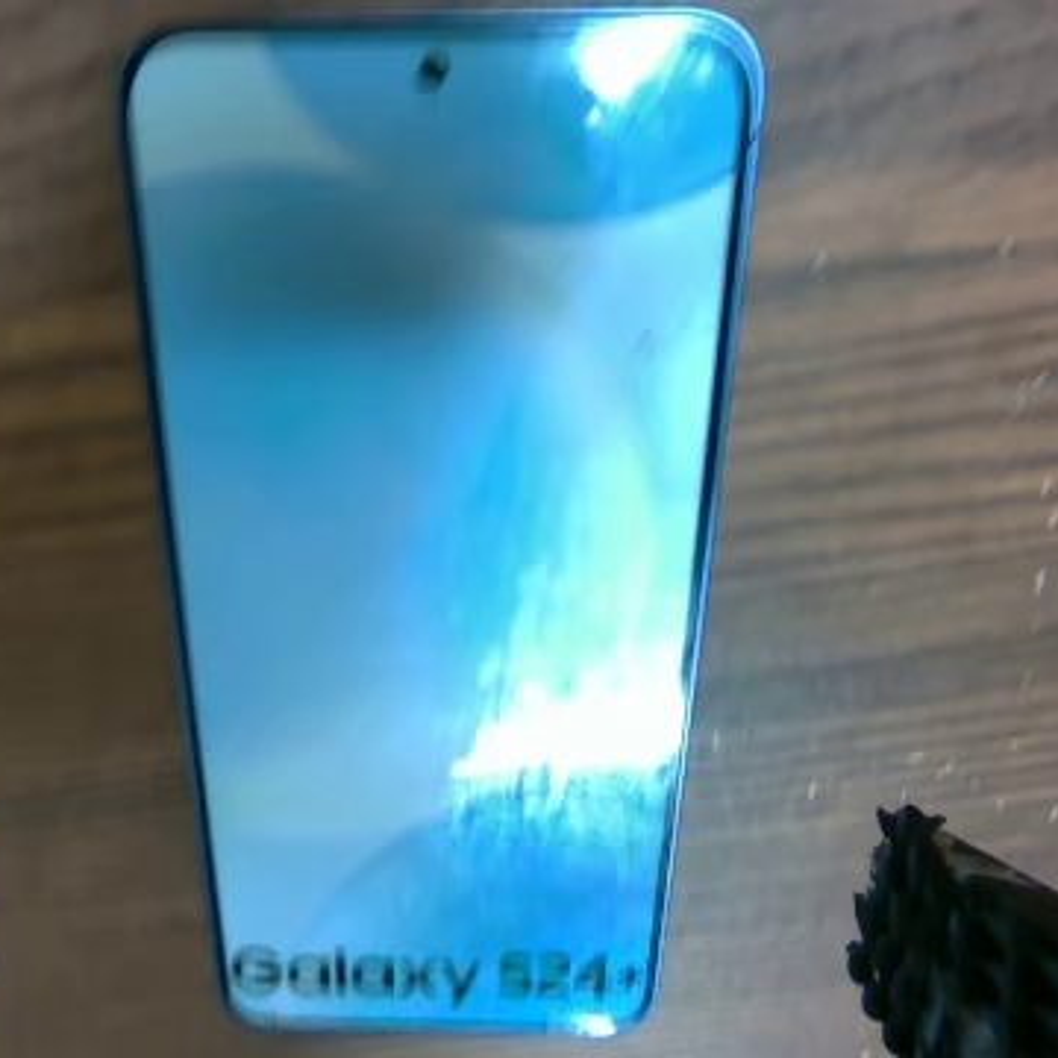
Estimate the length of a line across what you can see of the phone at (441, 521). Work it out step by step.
Physical size ≈ 7.5 cm
Endpoints: (166, 521), (712, 521)
Size in the image = 712 - 166 = 546 px
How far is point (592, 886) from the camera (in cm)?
15.3
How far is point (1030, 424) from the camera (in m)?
0.13
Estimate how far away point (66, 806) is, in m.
0.16
